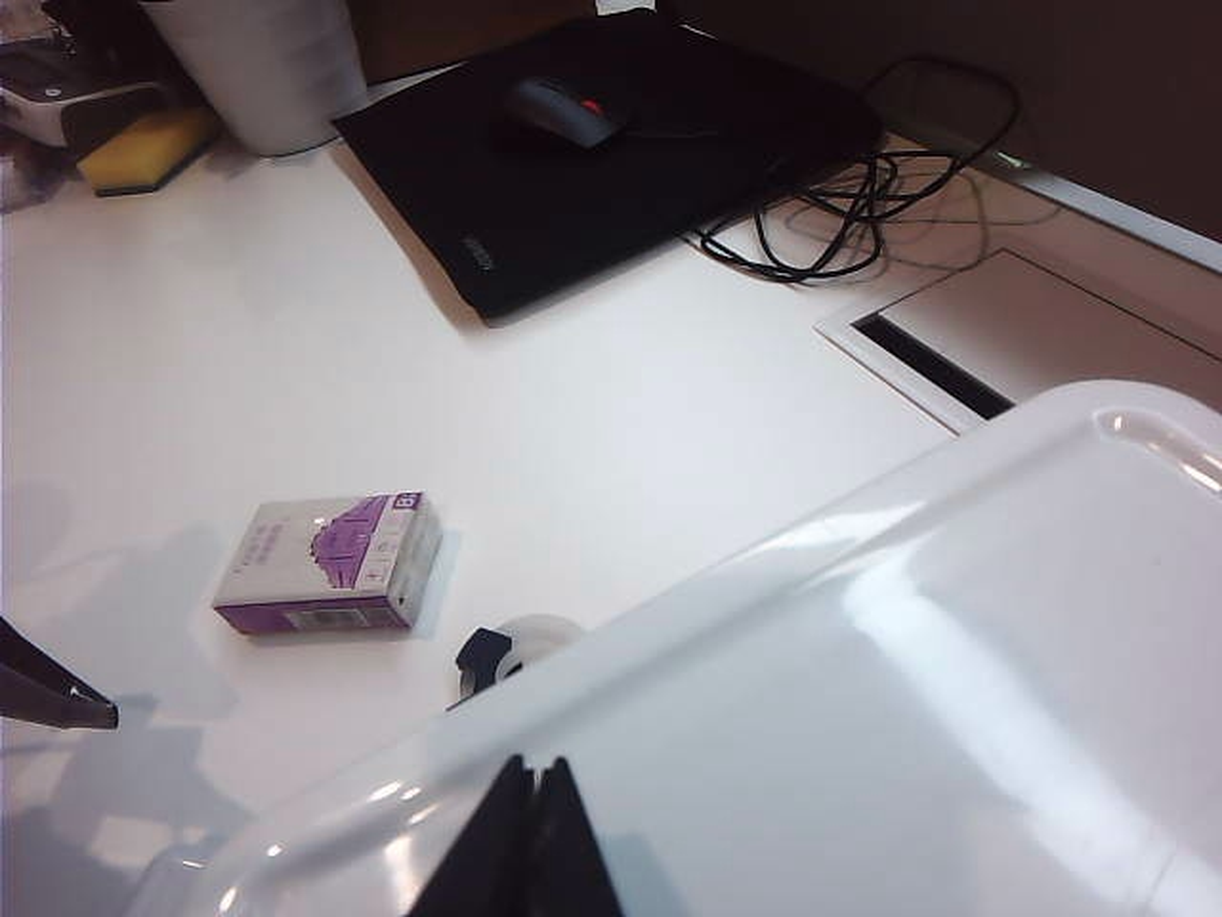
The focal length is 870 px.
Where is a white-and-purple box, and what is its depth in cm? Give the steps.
Location: (319, 564)
Opposite edges: (230, 567), (432, 558)
Size in the image = sqrt((432 - 230)^2 + (567 - 558)^2) = 202 px
True size ≈ 8.0 cm
Depth = focal length * true size / size in the image = 870 * 8.0 / 202 = 34.5 cm
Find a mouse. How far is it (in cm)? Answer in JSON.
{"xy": [541, 104], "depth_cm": 58.7}
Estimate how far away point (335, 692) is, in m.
0.335
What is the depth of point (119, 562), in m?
0.412
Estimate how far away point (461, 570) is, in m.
0.368
